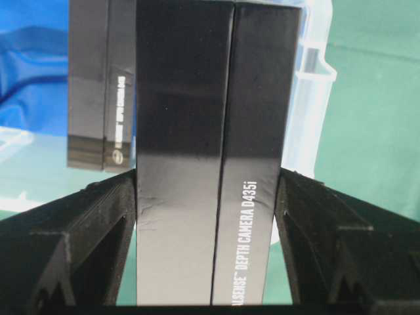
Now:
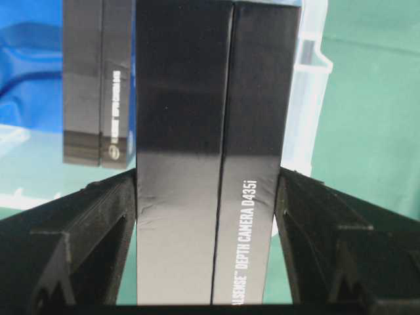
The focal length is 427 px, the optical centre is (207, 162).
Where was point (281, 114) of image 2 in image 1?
moved
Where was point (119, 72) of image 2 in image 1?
[124, 77]
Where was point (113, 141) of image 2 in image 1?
[117, 146]
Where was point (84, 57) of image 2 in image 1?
[89, 62]
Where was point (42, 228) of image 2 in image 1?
on the gripper
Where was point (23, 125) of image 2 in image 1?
[28, 129]
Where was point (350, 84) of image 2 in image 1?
[353, 91]
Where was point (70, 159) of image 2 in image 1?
[74, 163]
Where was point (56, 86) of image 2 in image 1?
[61, 90]
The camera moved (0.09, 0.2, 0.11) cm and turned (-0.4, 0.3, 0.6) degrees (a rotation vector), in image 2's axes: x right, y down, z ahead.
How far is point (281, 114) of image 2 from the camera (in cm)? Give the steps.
In image 1: it moved, so can't triangulate
Depth ≈ 13.6 cm
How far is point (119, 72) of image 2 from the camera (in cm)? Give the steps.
In image 1: (124, 77)
Lens distortion: small
With the camera's turn undone = (124, 77) rotated by (0.4, -0.3, -0.6) degrees = (121, 75)
Disparity in y = 75 − 72 = 3 px, too small to triangulate
Depth ≈ 33.7 cm
